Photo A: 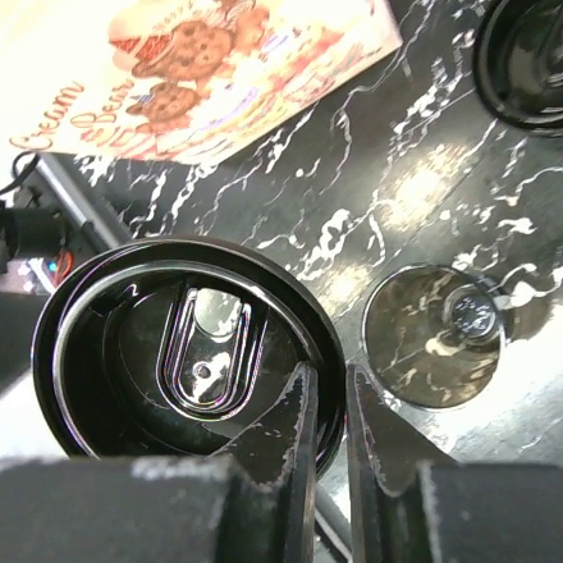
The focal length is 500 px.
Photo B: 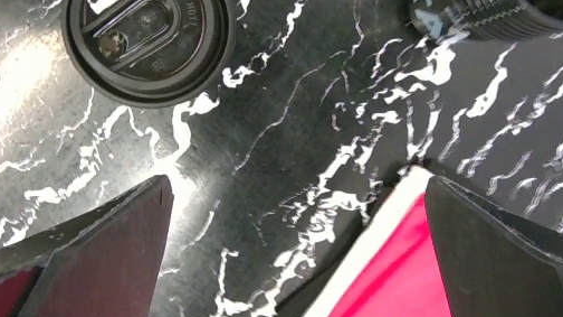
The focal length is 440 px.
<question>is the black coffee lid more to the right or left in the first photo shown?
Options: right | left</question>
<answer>right</answer>
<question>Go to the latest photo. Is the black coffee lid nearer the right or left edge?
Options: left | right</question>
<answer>left</answer>
